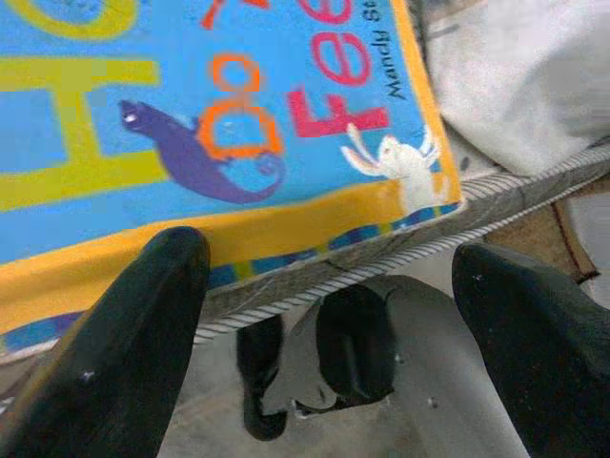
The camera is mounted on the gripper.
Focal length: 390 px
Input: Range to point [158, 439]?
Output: 2.8 in
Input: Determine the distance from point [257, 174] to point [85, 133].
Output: 1.8 in
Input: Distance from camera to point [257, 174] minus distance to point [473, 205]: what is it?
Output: -2.1 in
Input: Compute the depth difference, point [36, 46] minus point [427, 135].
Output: -2.2 in
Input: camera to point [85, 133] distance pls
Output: 3.8 in
